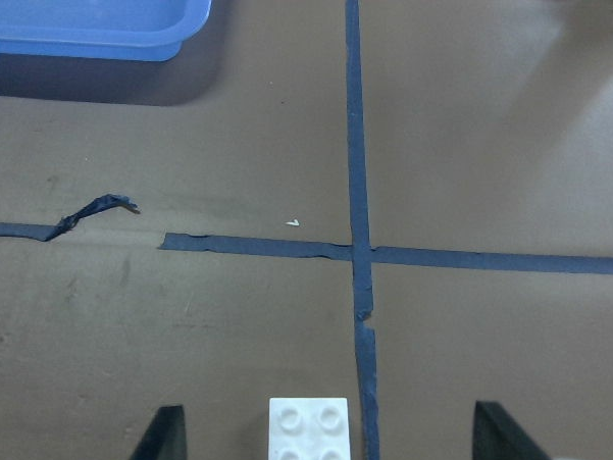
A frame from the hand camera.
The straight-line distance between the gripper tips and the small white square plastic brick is 0.030 metres.
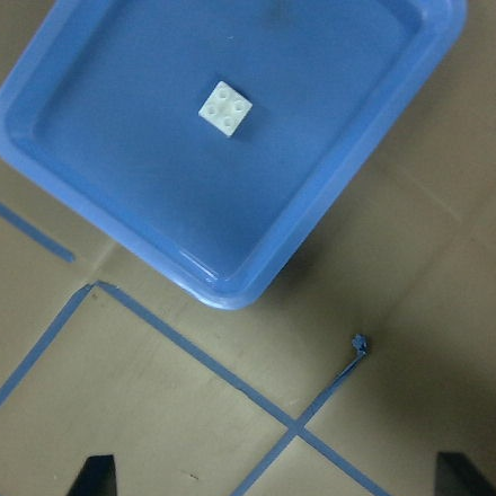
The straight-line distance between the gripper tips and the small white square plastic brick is 0.331 metres.
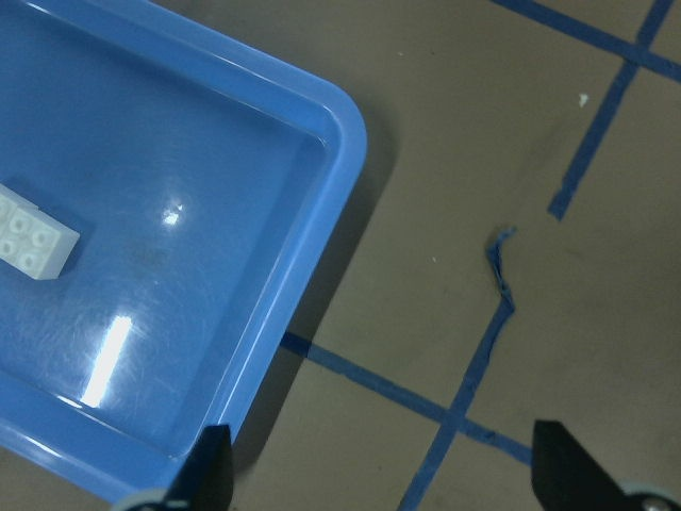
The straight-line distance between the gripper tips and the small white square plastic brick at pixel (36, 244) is 0.241 metres.
